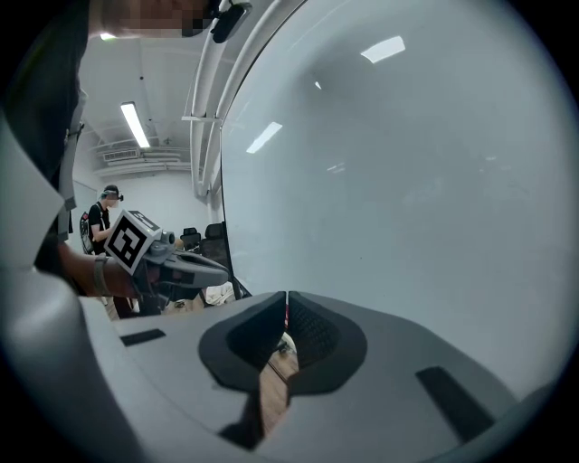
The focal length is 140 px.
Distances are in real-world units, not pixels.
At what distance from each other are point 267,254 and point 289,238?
11.1 cm

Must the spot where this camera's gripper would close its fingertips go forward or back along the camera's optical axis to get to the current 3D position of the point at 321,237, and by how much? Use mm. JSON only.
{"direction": "forward", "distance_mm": 95}

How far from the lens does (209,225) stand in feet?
4.435

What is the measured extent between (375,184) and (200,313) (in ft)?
0.614

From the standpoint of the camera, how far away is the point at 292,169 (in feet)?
0.770

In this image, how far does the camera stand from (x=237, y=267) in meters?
0.615

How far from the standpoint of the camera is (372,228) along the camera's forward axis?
0.140 m

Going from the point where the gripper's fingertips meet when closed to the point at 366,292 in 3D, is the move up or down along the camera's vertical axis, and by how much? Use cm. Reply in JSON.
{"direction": "down", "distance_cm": 2.8}

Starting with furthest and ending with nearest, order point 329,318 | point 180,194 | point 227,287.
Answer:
point 180,194
point 227,287
point 329,318

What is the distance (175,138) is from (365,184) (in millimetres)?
3795

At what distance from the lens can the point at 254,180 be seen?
36.3 centimetres

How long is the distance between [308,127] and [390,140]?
132 millimetres

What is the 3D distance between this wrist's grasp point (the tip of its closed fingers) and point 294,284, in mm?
173

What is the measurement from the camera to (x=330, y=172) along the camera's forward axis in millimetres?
175

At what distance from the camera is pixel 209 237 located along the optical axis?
1322 millimetres

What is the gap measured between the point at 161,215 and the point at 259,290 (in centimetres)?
365.3

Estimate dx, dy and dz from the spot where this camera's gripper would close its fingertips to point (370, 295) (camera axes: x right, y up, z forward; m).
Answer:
(0.108, -0.030, 0.039)

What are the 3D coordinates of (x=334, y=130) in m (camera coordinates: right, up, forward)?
(0.061, 0.133, 0.159)

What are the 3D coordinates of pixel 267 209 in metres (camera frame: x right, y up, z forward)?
(-0.052, 0.045, 0.323)

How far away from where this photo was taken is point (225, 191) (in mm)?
646

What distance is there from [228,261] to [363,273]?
2.436ft

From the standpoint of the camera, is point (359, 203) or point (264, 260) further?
point (264, 260)

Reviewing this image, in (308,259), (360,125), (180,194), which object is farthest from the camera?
(180,194)

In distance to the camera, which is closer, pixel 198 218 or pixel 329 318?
pixel 329 318

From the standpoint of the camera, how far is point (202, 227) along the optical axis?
310.1cm

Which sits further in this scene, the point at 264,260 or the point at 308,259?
the point at 264,260

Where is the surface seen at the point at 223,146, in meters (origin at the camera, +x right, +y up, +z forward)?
(-0.352, 0.445, 0.634)
